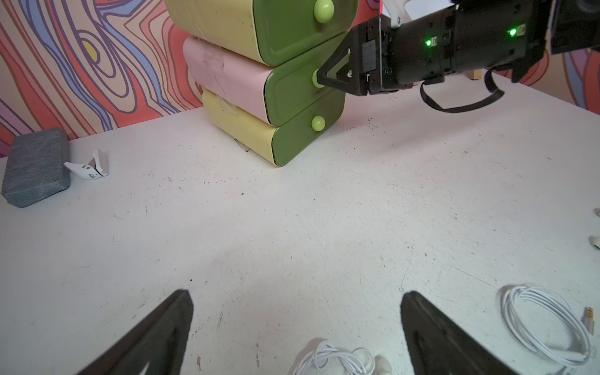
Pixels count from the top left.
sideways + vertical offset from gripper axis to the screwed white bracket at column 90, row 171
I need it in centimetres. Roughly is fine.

left by 35 cm / down by 5 cm

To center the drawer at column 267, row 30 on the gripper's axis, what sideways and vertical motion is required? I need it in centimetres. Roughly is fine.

left by 3 cm / up by 12 cm

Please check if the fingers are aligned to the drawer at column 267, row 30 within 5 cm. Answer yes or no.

no

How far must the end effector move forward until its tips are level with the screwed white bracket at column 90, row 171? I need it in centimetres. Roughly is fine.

approx. 26 cm

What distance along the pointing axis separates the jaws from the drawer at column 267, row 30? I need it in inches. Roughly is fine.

approx. 8 in

